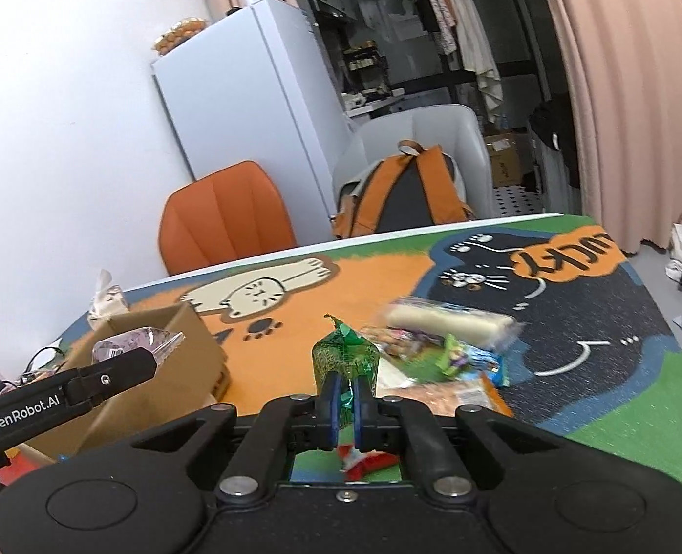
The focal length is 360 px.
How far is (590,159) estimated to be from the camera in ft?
4.079

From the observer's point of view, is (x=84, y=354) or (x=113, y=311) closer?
(x=84, y=354)

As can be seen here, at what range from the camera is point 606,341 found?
252mm

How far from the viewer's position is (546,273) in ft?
1.204

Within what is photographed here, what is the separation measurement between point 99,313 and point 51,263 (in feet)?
1.264

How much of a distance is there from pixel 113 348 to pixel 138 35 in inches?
59.60

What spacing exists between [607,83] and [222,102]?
154.3 centimetres

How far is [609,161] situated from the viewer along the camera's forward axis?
121.7 centimetres

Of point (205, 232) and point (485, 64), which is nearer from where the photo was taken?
point (205, 232)

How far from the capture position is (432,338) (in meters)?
0.326

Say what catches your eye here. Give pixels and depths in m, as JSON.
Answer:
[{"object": "green snack packet", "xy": [346, 357], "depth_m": 0.144}]

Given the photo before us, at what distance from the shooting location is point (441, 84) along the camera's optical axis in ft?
9.215

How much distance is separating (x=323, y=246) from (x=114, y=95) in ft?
3.397

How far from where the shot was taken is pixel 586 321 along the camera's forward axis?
28.2 centimetres

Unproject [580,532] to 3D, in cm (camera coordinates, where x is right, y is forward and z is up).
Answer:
(3.6, 3.6, -3.8)

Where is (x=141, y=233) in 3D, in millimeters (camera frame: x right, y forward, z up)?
(-681, 1112, 155)

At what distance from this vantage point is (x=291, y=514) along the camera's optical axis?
4.9cm

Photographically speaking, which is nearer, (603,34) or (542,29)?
(603,34)
